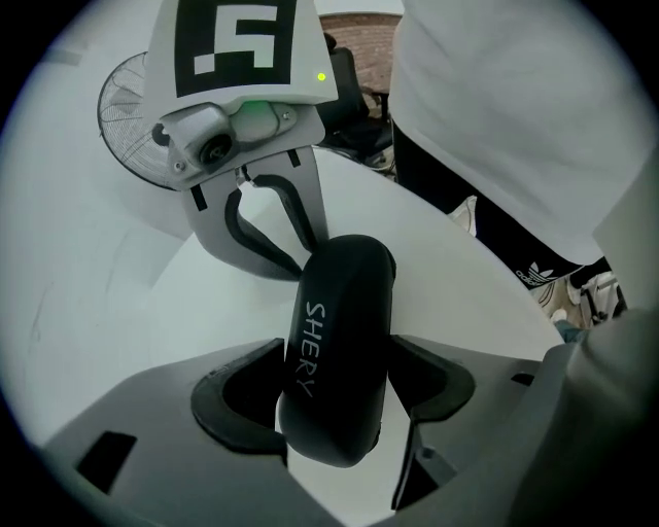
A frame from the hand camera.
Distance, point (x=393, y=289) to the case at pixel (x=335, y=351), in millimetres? Best guess: 73 mm.
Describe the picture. A fisheye view shows a gripper at a black oblong case with light lettering over a white table, with a second gripper opposite, a person in a white top standing at the right, and a fan and a chair in the background.
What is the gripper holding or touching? A black oblong case
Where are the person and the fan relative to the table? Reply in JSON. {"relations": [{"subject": "person", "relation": "next to", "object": "white table"}, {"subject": "fan", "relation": "behind", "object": "white table"}]}
